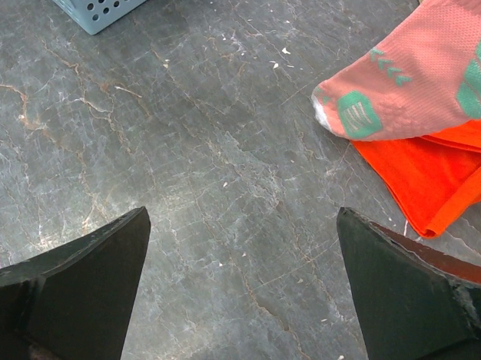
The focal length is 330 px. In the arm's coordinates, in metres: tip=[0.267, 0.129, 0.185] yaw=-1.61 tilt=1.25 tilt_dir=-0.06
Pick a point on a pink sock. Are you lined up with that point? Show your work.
Pink sock: pixel (472, 62)
Spot straight below the gripper: (233, 260)
Error right in the picture: about 0.134 m
Error up in the picture: about 0.094 m
Picture right, in the arm's axes = (cos(yaw), sin(yaw)) = (cos(-1.61), sin(-1.61)) = (-0.039, -0.999)
Picture up, in the arm's axes = (-sin(yaw), cos(yaw)) = (0.999, -0.039)
Move = error right * picture right + error up * picture up = 0.134 * (-0.039, -0.999) + 0.094 * (0.999, -0.039) = (0.089, -0.138) m
Goal = tip + move = (0.267, 0.129) + (0.089, -0.138) = (0.356, -0.009) m
Length of the move = sqrt(0.089^2 + (-0.138)^2) = 0.164 m
Lined up (within 0.02 m)? 0.164 >= 0.02, so no
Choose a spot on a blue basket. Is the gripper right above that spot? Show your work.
Blue basket: pixel (95, 8)
Spot straight below the gripper: (233, 260)
Error right in the picture: about -0.160 m
Error up in the picture: about 0.269 m
Picture right, in the arm's axes = (cos(yaw), sin(yaw)) = (cos(-1.61), sin(-1.61)) = (-0.039, -0.999)
Picture up, in the arm's axes = (-sin(yaw), cos(yaw)) = (0.999, -0.039)
Move = error right * picture right + error up * picture up = -0.160 * (-0.039, -0.999) + 0.269 * (0.999, -0.039) = (0.275, 0.149) m
Goal = tip + move = (0.267, 0.129) + (0.275, 0.149) = (0.542, 0.278) m
Length of the move = sqrt(0.275^2 + 0.149^2) = 0.313 m
Lined up (within 0.02 m)? 0.313 >= 0.02, so no
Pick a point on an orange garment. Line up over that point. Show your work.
Orange garment: pixel (443, 170)
Spot straight below the gripper: (233, 260)
Error right in the picture: about 0.220 m
Error up in the picture: about 0.094 m
Picture right, in the arm's axes = (cos(yaw), sin(yaw)) = (cos(-1.61), sin(-1.61)) = (-0.039, -0.999)
Picture up, in the arm's axes = (-sin(yaw), cos(yaw)) = (0.999, -0.039)
Move = error right * picture right + error up * picture up = 0.220 * (-0.039, -0.999) + 0.094 * (0.999, -0.039) = (0.085, -0.223) m
Goal = tip + move = (0.267, 0.129) + (0.085, -0.223) = (0.352, -0.094) m
Length of the move = sqrt(0.085^2 + (-0.223)^2) = 0.239 m
Already lined up (within 0.02 m)? 0.239 >= 0.02, so no
